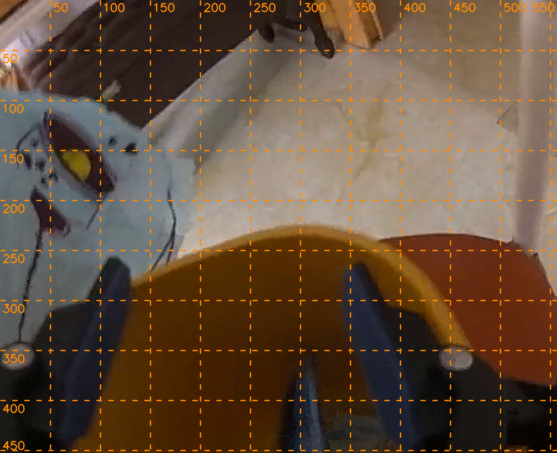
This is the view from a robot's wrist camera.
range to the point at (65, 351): 0.077 metres
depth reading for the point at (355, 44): 1.332 metres
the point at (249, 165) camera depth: 1.215 metres
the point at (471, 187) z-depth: 0.921 metres
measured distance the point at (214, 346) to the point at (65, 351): 0.224 metres
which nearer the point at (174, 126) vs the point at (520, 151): the point at (520, 151)
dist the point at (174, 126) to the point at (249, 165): 0.384 metres
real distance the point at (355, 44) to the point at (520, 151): 1.150 metres
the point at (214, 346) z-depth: 0.293 metres
